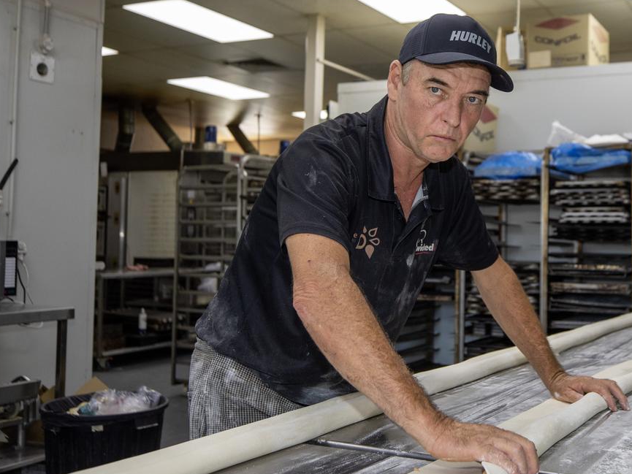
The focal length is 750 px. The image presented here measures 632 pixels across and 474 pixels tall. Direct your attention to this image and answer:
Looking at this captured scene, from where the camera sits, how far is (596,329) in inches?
105

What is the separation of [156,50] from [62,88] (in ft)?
11.4

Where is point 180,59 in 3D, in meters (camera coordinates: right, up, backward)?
(-1.36, 1.77, -7.47)

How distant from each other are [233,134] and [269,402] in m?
9.80

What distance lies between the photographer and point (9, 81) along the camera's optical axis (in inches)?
142

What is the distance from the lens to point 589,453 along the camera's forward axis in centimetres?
124

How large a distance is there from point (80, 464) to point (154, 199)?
5.46 metres

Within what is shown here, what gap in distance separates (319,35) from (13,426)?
406cm

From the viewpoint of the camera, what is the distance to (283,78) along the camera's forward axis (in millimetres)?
8194

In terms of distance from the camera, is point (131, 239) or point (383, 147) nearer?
point (383, 147)

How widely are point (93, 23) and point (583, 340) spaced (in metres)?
3.00

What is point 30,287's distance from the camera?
375 cm

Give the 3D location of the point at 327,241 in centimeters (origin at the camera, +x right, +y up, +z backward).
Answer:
(2, -1, -128)

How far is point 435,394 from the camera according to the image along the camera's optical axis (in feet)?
5.56

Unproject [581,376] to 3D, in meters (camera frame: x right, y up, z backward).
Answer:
(0.59, -0.31, -1.65)

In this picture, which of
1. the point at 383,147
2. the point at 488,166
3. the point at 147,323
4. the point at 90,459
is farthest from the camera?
the point at 147,323

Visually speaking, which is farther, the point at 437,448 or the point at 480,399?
the point at 480,399

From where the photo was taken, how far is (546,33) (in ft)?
16.7

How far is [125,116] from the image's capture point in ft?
31.7

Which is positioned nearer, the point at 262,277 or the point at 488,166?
the point at 262,277

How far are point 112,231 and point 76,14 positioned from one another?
13.9 ft

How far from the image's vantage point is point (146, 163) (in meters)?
7.83

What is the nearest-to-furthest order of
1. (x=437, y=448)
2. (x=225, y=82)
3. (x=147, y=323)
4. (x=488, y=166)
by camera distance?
(x=437, y=448) → (x=488, y=166) → (x=147, y=323) → (x=225, y=82)
